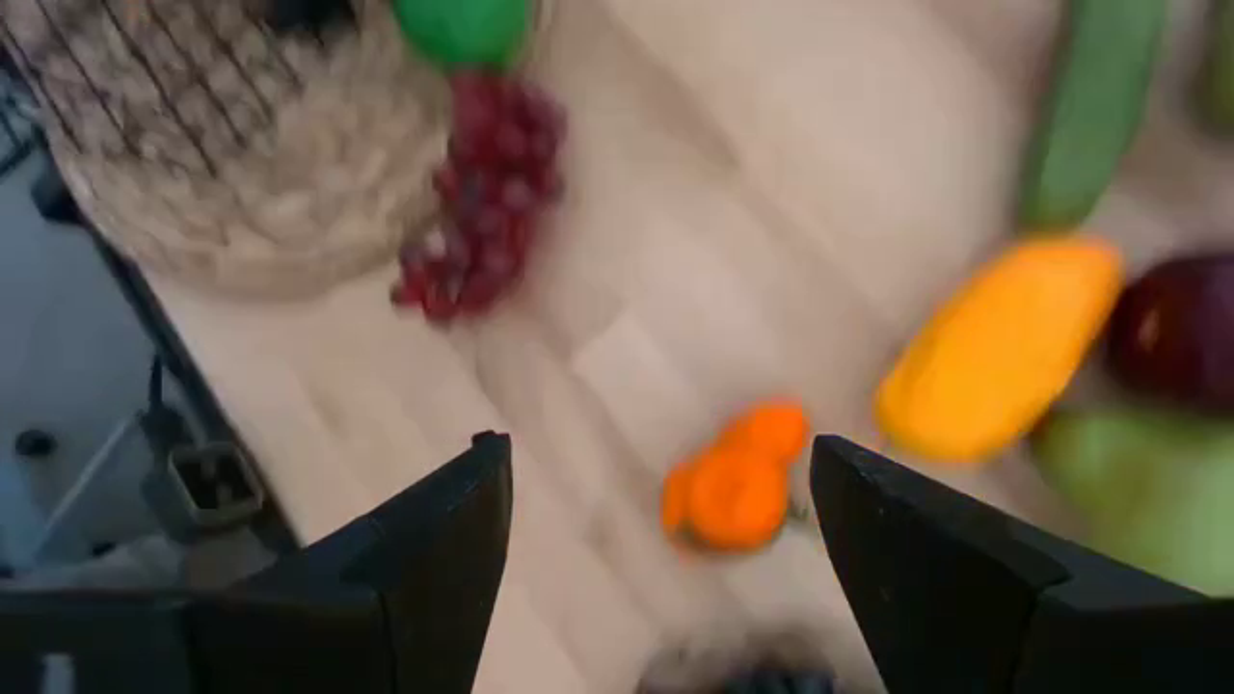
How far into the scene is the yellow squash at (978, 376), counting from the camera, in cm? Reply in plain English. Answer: The distance from the camera to the yellow squash at (978, 376) is 24.4 centimeters.
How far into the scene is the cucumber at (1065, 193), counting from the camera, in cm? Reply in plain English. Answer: The distance from the camera to the cucumber at (1065, 193) is 25.8 centimeters.
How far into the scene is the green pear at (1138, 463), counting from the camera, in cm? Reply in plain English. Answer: The distance from the camera to the green pear at (1138, 463) is 23.0 centimeters.
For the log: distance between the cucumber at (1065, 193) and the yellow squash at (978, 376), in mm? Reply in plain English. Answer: Measured point to point, the cucumber at (1065, 193) and the yellow squash at (978, 376) are 89 millimeters apart.
